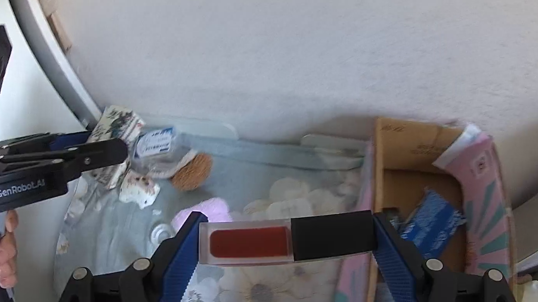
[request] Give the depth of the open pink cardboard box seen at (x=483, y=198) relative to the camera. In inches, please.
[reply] 8.7 in
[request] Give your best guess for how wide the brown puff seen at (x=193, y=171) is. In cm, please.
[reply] 3.5 cm
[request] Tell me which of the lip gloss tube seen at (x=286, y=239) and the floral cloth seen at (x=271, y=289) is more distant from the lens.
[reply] The floral cloth
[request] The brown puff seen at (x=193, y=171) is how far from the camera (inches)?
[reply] 12.3 in
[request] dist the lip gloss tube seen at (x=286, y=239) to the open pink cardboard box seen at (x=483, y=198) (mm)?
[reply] 286 mm
